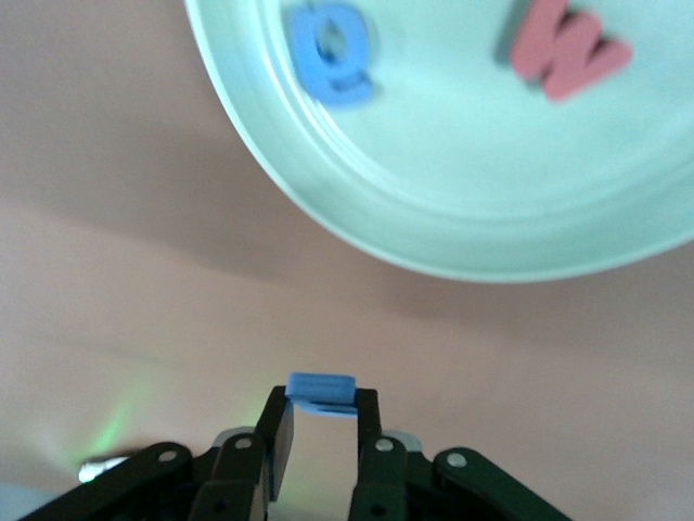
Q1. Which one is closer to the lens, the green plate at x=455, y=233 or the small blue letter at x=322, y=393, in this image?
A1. the small blue letter

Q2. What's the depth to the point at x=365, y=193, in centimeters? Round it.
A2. 17 centimeters

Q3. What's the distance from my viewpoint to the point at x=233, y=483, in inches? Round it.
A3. 4 inches

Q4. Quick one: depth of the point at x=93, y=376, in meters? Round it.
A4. 0.33 meters

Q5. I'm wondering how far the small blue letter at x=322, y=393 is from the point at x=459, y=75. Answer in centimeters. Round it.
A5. 12 centimeters

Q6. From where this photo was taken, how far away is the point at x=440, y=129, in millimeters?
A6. 155 millimeters

